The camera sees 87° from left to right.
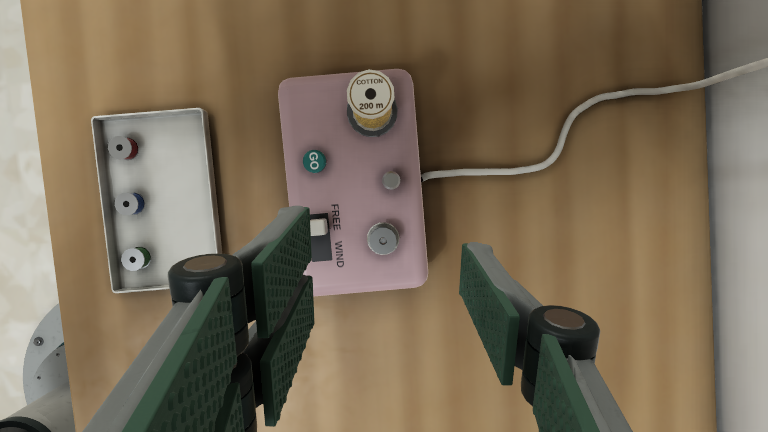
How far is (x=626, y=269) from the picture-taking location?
38.3 cm

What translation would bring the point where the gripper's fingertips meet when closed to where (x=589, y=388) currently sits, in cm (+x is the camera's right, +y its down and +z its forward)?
(5.1, 1.3, -7.1)

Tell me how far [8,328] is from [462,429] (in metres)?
1.404

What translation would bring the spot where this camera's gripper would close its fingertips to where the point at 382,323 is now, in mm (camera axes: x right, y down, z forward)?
(-3, 71, 211)

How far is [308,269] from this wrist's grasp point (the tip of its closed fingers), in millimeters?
165

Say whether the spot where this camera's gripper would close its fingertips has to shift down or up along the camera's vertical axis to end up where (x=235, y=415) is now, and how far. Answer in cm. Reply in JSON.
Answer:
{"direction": "down", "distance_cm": 2.5}

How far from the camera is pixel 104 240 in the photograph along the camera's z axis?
37.9cm

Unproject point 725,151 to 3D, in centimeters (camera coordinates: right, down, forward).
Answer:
(30.4, -5.7, 36.1)

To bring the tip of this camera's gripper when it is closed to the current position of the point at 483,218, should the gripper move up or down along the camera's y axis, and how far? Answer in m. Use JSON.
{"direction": "up", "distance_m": 0.029}

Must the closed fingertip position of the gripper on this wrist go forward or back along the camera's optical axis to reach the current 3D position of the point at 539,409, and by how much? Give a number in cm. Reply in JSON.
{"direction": "back", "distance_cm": 5.8}

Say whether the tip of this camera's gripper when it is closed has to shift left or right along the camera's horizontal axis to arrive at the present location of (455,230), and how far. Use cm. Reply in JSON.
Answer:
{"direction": "right", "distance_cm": 6.6}

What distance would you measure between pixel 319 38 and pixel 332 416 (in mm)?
354

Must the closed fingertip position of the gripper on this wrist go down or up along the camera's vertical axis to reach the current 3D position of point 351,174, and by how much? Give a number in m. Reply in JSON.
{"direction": "up", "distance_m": 0.064}

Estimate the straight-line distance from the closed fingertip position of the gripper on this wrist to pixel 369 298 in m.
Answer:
0.216

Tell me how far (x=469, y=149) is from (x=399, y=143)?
0.087 metres

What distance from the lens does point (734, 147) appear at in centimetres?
35.2

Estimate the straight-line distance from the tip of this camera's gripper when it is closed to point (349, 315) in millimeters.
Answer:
223

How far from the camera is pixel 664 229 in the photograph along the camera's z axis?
381mm

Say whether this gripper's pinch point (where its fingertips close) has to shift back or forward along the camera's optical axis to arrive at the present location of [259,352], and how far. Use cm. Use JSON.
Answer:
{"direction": "back", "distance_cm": 3.1}

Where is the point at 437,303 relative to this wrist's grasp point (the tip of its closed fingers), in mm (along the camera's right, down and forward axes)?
(49, 52, 211)
